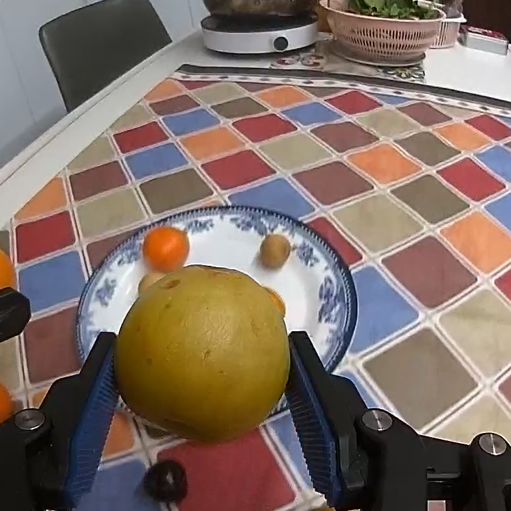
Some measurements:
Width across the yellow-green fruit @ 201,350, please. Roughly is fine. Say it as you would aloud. Five centimetres.
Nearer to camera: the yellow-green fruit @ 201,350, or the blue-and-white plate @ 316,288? The yellow-green fruit.
